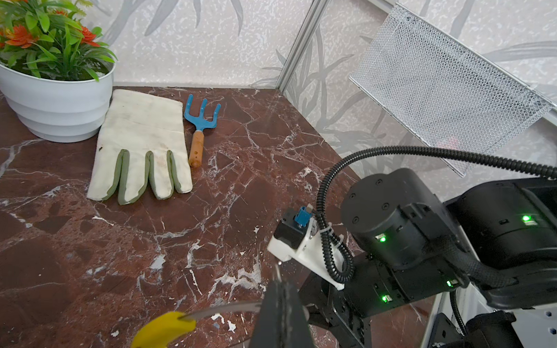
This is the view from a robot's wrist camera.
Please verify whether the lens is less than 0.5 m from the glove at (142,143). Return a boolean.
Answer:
true
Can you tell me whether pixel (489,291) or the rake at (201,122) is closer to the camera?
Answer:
Pixel (489,291) is nearer the lens.
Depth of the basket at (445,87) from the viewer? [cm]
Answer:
The depth is 53.0 cm.
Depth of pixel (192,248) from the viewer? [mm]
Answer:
Roughly 348 mm.
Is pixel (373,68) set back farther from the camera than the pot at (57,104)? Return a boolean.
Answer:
true
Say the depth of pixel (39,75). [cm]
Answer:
Somewhere near 27.3 cm.
